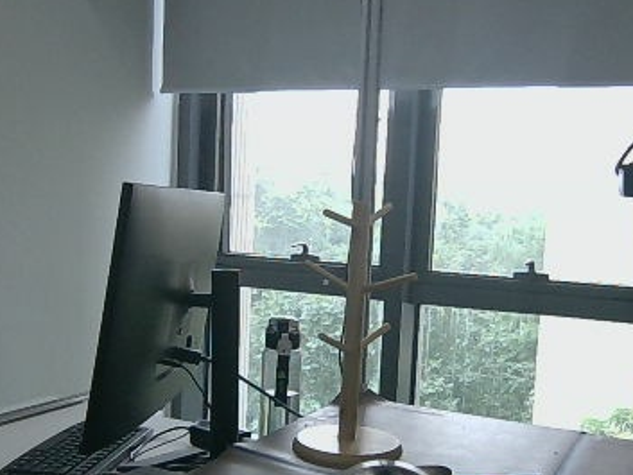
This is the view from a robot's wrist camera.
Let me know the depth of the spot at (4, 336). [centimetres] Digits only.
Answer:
251.1
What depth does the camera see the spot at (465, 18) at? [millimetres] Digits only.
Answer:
2707
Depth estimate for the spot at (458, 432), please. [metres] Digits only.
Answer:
1.267
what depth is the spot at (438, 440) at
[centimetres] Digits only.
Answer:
122.8
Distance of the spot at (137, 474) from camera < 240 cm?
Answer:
yes
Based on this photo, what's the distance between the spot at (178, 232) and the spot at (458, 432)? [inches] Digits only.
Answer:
20.5
